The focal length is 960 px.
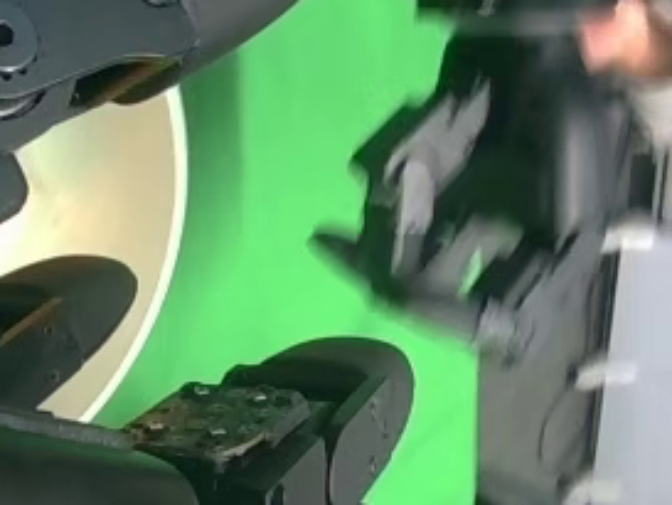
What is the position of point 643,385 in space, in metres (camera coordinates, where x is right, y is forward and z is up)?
(0.884, 2.902, -0.389)

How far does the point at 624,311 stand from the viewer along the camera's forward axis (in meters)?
2.842

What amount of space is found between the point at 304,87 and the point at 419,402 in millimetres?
284

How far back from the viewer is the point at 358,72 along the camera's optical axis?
571 millimetres

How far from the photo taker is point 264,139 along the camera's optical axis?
51.9 centimetres

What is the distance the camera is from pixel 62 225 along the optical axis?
14.74 inches

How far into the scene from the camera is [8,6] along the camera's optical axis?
3.83 inches

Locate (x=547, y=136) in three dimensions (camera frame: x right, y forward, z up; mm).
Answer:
(78, 370, 43)

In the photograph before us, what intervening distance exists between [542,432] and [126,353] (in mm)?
2565

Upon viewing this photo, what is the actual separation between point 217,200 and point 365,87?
13.1 centimetres

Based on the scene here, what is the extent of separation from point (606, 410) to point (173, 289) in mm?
2718

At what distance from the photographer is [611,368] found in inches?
115.60

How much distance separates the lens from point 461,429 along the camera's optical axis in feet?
2.559

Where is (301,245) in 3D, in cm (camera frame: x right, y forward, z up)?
(-2.2, 56.4, 0.4)

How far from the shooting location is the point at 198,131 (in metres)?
0.478

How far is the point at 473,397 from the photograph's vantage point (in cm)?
78.8
